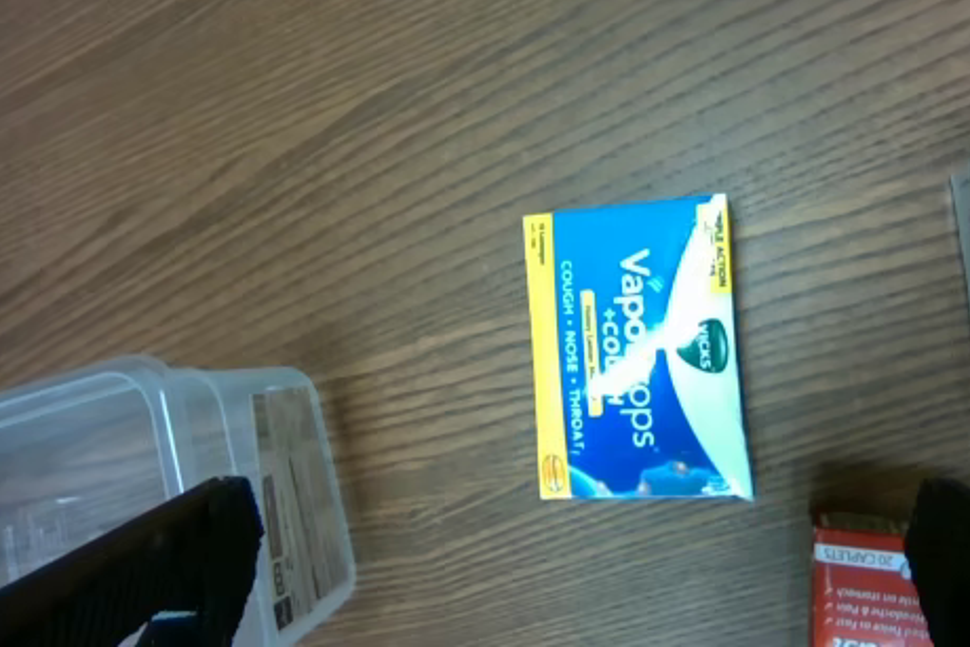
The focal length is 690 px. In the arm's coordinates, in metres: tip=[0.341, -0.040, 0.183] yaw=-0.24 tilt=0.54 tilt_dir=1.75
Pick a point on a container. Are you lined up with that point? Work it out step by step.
Container: at (39, 464)
Going straight down, the gripper lands at: (680, 384)
Gap right in the image ≈ -0.350 m
Gap up in the image ≈ -0.059 m
Image right, in the arm's axes = (cos(yaw), sin(yaw)) = (cos(-0.24), sin(-0.24)) = (0.971, -0.238)
Image up, in the arm's axes = (-sin(yaw), cos(yaw)) = (0.238, 0.971)
Move = gap right × image right + gap up × image up = -0.350 × (0.971, -0.238) + (-0.059) × (0.238, 0.971) = (-0.354, 0.026) m
New position = tip + move = (0.341, -0.040) + (-0.354, 0.026) = (-0.013, -0.014) m
Distance to move = √((-0.354)² + 0.026²) = 0.355 m
Lined up (within 0.02 m)? 0.355 ≥ 0.02, so no
